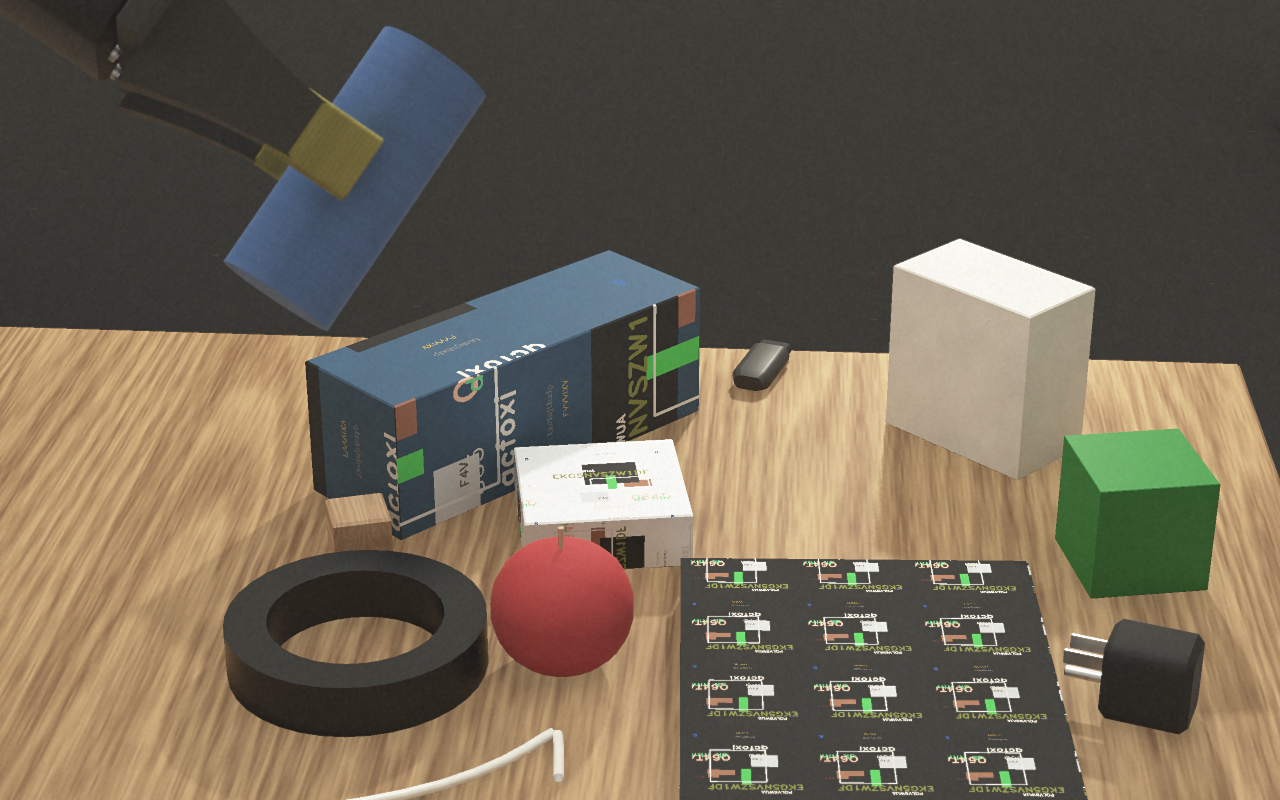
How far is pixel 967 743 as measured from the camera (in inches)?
37.71

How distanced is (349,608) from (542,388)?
161mm

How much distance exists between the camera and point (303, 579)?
1.06 m

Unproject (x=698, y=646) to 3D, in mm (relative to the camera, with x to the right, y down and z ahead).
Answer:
(25, 105, 1022)

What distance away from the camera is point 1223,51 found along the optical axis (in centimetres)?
466.5

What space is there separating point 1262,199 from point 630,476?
9.976 feet

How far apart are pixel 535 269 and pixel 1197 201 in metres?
1.12

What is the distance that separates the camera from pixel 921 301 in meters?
1.20

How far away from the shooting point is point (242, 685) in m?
1.00

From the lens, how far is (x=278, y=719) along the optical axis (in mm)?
995

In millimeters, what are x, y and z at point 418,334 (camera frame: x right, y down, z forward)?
(-108, -32, 1174)

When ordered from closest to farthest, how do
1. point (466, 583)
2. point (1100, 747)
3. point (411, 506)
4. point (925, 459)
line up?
point (1100, 747) < point (466, 583) < point (411, 506) < point (925, 459)

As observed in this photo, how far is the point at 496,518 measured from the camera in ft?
3.79

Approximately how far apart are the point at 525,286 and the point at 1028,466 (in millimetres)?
269

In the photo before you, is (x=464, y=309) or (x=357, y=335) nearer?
(x=464, y=309)

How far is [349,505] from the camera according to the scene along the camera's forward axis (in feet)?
3.65

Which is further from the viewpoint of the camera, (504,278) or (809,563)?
(504,278)

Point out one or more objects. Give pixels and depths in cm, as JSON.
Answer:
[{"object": "box", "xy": [502, 386], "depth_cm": 114.8}]
